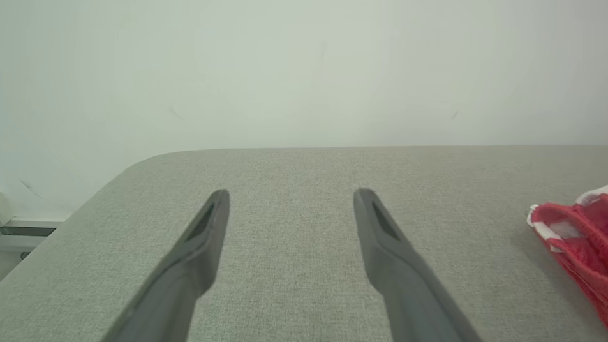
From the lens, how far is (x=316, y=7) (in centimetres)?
59.2

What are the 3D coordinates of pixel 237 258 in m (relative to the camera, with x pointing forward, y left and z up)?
(0.290, 0.063, -0.083)

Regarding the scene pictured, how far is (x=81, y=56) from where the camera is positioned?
651 mm

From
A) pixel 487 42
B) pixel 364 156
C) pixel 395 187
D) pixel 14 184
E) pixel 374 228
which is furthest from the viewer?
pixel 14 184

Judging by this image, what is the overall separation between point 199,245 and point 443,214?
12.01 inches

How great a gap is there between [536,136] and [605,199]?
506 mm

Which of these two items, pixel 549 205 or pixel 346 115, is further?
pixel 346 115

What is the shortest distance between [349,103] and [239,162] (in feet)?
0.986

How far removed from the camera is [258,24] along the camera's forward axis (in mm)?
609

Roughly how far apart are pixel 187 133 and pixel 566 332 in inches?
27.91

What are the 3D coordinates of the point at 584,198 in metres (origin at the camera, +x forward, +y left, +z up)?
(0.258, -0.233, -0.023)

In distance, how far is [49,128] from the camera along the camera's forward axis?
0.732 m

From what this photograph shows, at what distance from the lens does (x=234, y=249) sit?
30.0 cm

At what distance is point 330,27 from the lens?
0.605 m

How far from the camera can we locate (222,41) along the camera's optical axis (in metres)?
0.626

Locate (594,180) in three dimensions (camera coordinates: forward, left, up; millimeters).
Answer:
(386, -361, -11)

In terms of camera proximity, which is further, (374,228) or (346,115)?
(346,115)

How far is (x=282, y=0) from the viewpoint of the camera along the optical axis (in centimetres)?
58.9

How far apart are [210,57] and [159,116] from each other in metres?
0.187

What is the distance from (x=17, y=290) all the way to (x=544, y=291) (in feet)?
1.570

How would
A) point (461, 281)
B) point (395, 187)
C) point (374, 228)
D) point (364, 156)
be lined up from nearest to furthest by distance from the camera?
point (374, 228)
point (461, 281)
point (395, 187)
point (364, 156)

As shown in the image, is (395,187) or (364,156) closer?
(395,187)

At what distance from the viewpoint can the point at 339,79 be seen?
0.646 m
